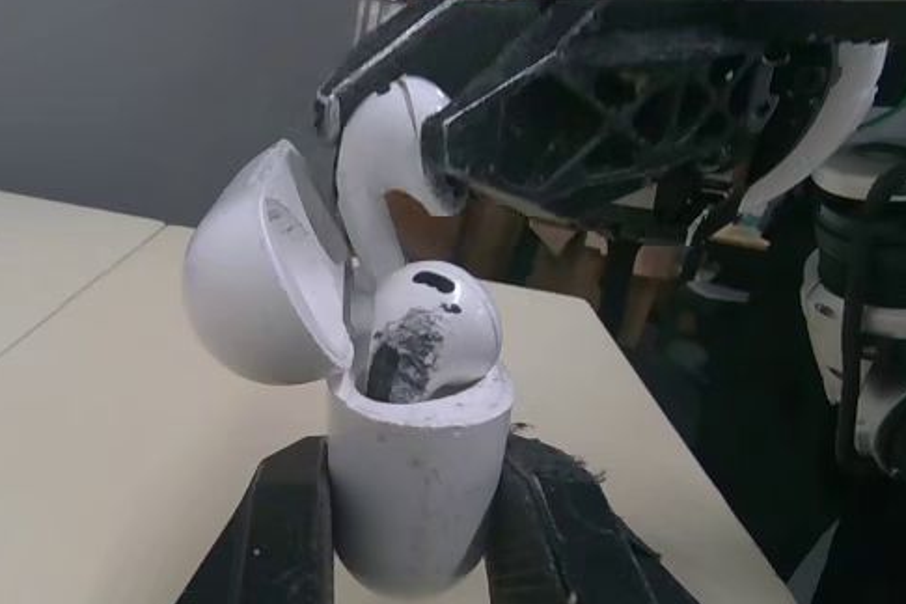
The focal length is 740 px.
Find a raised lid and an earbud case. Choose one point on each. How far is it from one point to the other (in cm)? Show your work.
Raised lid: at (258, 274), depth ≈ 7.5 cm
Earbud case: at (422, 509), depth ≈ 7.7 cm
Difference in the image plane ≈ 2.9 cm
Depth difference = 7.7 − 7.5 = 0.2 cm
Distance = √(difference in the image plane² + depth difference²) = √(2.9² + 0.2²) = 2.9 cm
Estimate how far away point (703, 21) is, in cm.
10.1
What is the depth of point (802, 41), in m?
0.111
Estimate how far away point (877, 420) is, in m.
0.267
